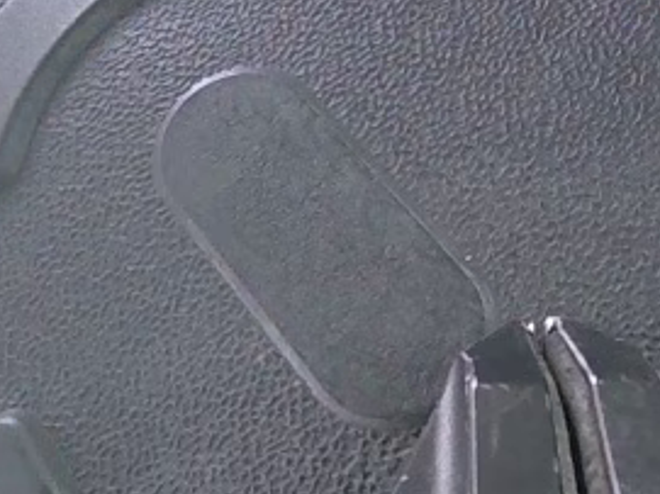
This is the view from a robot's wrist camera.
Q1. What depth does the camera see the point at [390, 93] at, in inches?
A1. 5.3

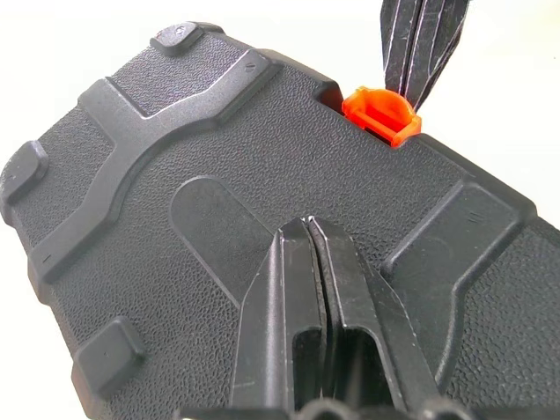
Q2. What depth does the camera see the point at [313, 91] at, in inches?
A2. 5.5

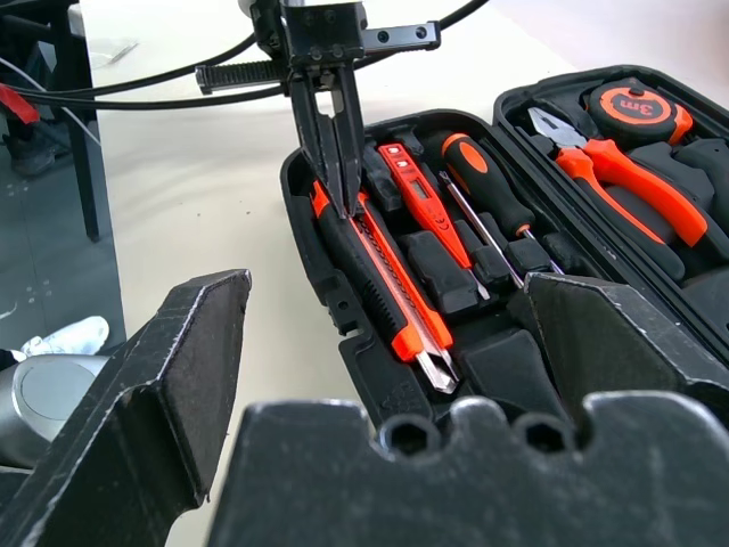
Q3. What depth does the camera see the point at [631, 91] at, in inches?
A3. 12.1

